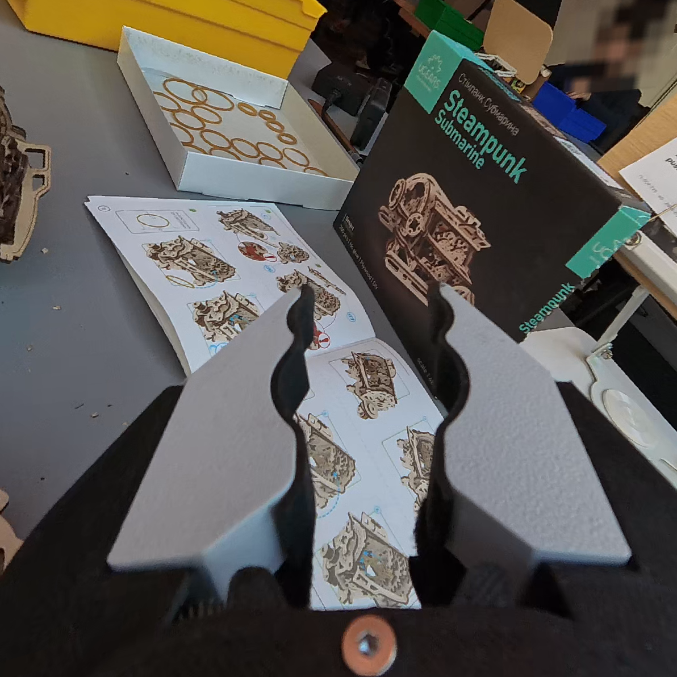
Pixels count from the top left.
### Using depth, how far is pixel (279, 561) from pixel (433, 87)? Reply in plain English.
It's about 12.4 inches.

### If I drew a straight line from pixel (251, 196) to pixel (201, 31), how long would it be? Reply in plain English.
approx 8.5 inches

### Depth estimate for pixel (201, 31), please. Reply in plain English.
It's 18.1 inches away.

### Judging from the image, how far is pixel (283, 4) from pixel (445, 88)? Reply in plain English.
11.4 inches

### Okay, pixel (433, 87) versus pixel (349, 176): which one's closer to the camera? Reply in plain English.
Pixel (433, 87) is the nearer one.

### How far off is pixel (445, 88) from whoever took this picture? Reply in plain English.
About 11.6 inches.

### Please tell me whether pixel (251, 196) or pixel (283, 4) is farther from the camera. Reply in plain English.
Pixel (283, 4) is farther.

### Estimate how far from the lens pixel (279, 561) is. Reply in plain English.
Maybe 3.1 inches.

